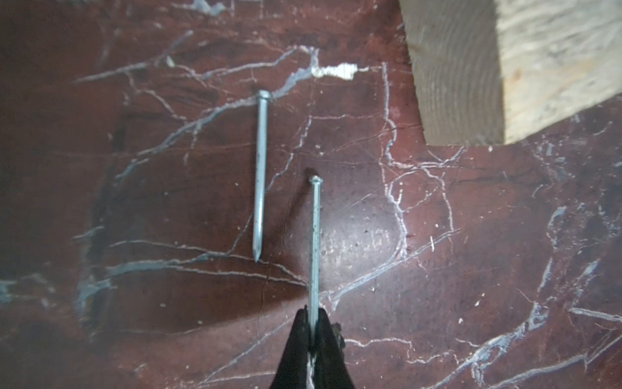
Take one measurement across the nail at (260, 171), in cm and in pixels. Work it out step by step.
Actual size ≈ 7.0 cm
Edges: (258, 259), (263, 90)
Apparent size = √((263 − 258)² + (259 − 90)²) = 169 px
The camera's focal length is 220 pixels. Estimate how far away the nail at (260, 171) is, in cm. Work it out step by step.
Distance from the camera = focal length × actual size ÷ apparent size = 220 × 7.0 ÷ 169 = 9.1 cm
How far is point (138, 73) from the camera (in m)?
0.080
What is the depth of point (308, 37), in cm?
9.0
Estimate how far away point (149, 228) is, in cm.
9.1
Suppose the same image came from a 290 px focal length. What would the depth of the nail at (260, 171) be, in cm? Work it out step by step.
Distance from the camera = focal length × actual size ÷ apparent size = 290 × 7.0 ÷ 169 = 12.0 cm
